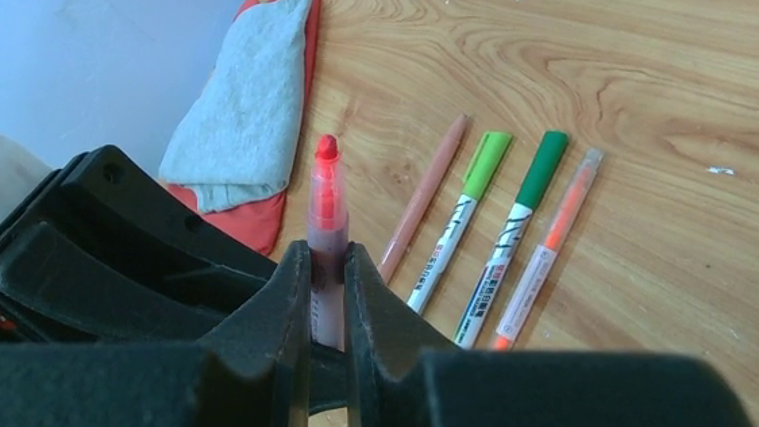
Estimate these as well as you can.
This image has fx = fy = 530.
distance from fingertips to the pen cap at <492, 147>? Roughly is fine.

7in away.

